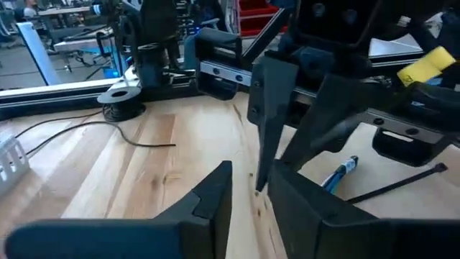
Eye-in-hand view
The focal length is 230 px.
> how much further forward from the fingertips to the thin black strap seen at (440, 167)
97mm
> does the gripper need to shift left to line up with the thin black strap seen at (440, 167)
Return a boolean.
False
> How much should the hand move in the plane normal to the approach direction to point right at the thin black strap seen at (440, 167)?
187mm right, 52mm down
